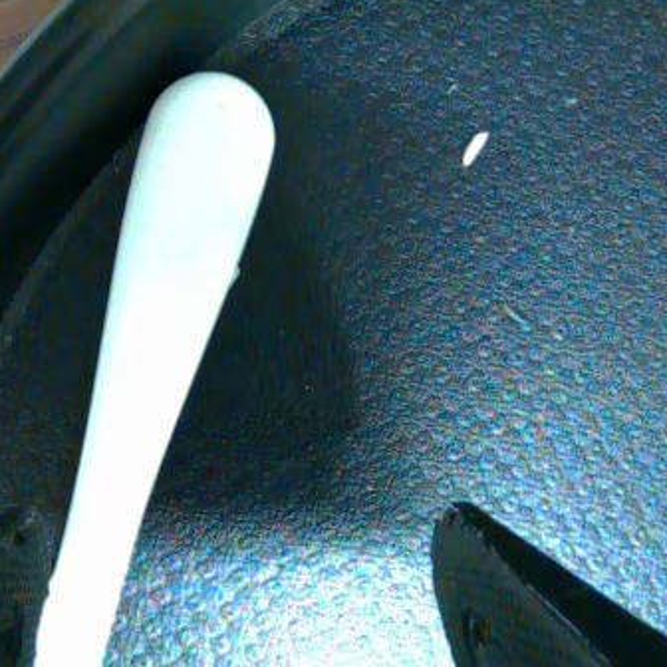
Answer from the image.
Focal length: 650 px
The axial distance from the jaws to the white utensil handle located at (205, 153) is four centimetres.
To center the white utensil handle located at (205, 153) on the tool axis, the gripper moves one centimetre left and five centimetres up.
